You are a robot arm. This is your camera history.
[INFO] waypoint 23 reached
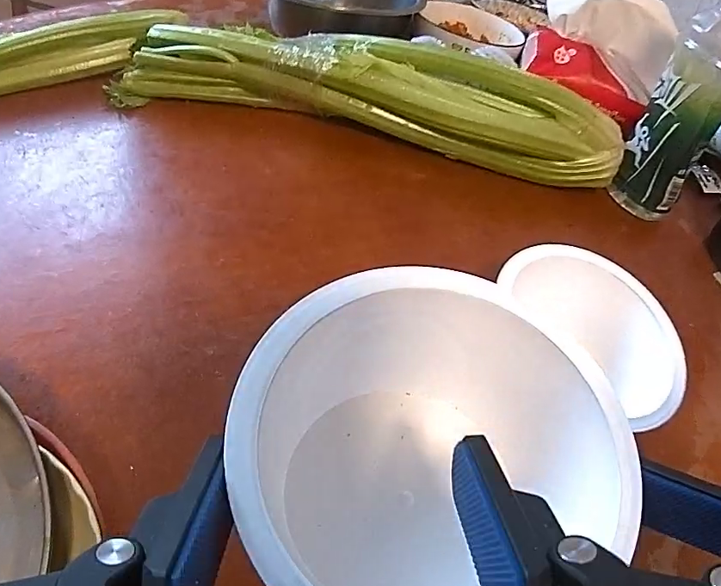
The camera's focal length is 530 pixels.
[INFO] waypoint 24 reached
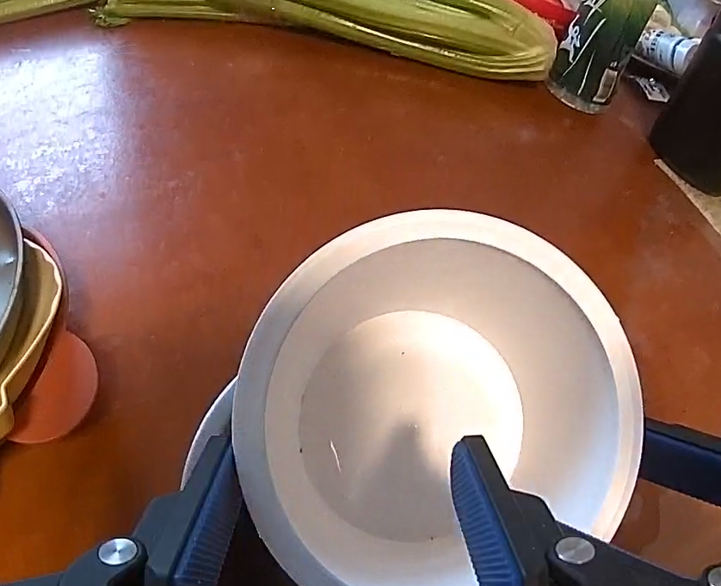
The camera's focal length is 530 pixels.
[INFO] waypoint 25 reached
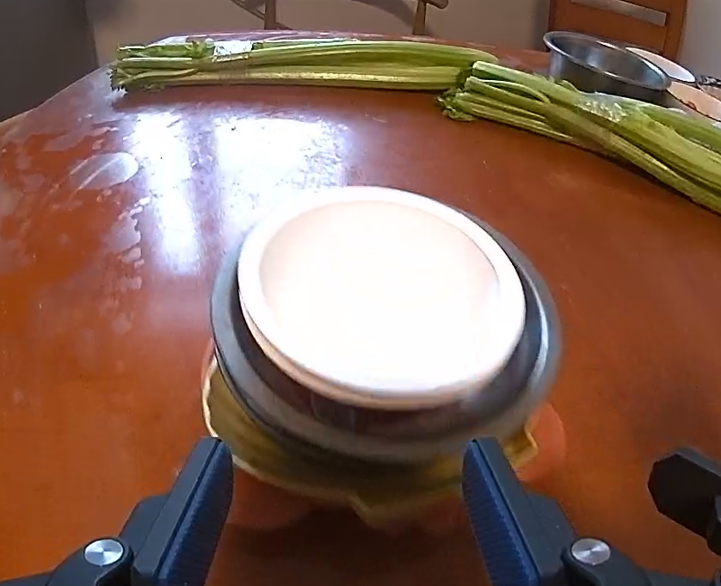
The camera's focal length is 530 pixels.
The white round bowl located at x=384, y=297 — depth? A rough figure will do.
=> 0.19 metres
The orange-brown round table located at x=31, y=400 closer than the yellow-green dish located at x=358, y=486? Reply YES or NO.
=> NO
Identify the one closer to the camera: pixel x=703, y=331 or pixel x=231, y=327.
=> pixel x=231, y=327
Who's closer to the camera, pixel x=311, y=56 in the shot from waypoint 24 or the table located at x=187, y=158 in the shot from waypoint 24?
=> the table located at x=187, y=158 in the shot from waypoint 24
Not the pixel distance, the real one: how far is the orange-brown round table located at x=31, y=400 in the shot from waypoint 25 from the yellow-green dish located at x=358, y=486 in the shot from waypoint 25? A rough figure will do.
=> 0.19 metres
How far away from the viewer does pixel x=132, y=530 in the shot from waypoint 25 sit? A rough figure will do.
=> 0.08 metres
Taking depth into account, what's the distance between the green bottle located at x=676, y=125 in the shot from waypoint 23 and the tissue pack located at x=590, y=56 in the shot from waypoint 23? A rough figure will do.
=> 0.11 metres
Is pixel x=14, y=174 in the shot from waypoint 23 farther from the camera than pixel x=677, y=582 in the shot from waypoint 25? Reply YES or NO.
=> YES
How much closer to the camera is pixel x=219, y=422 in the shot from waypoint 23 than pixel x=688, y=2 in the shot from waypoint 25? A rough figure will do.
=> 0.82 metres
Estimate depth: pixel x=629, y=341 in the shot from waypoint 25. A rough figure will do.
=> 0.31 metres
